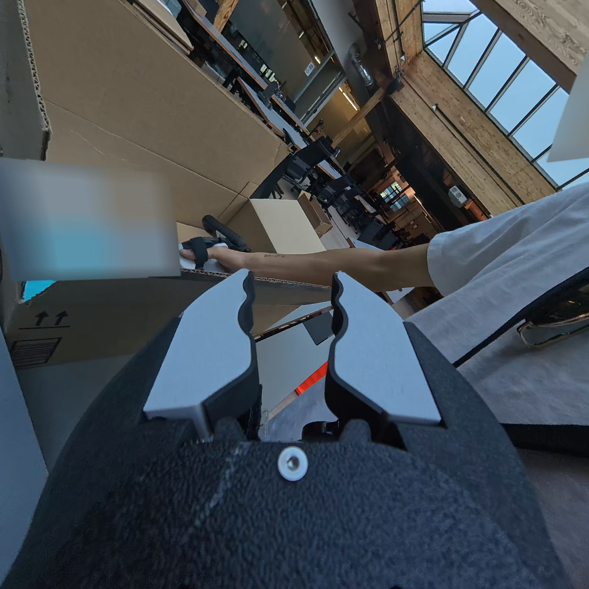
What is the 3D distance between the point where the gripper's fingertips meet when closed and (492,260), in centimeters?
33.1

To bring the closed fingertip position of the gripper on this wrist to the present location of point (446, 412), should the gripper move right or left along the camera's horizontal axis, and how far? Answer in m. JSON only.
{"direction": "right", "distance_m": 0.039}

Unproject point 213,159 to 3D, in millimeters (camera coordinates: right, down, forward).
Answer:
(-193, -322, 588)

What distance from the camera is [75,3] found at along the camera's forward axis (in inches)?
12.07

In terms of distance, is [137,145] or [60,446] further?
[137,145]

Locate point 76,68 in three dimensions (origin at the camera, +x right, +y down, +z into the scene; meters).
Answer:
(-0.315, -0.326, 0.356)

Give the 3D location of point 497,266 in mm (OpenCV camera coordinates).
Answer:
(249, -35, 303)

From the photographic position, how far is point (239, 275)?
0.12 m

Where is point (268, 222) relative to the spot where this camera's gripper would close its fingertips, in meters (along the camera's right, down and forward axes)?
(-0.072, -0.187, 0.542)

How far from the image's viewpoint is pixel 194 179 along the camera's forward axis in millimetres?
604

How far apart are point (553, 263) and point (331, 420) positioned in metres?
0.30

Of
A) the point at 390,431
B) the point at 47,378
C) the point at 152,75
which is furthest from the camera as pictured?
the point at 152,75

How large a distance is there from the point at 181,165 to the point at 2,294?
442 mm

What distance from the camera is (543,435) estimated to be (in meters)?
0.20

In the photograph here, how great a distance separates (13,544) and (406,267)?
521 millimetres

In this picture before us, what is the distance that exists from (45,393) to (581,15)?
13.086 feet

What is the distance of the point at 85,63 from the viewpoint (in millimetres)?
356

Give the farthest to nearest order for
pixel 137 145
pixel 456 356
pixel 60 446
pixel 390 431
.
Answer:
pixel 137 145 → pixel 60 446 → pixel 456 356 → pixel 390 431

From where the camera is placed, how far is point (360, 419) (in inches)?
2.60

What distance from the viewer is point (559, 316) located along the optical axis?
217mm

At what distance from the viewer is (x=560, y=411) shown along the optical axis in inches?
8.03

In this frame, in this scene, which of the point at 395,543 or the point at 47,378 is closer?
the point at 395,543

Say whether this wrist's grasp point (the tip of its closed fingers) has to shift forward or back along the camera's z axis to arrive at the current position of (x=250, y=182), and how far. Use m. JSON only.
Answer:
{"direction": "forward", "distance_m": 0.543}

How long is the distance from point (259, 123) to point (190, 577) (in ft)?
2.23

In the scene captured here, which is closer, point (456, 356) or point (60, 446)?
point (456, 356)

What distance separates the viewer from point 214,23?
3.88 meters

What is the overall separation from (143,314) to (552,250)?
1.521ft
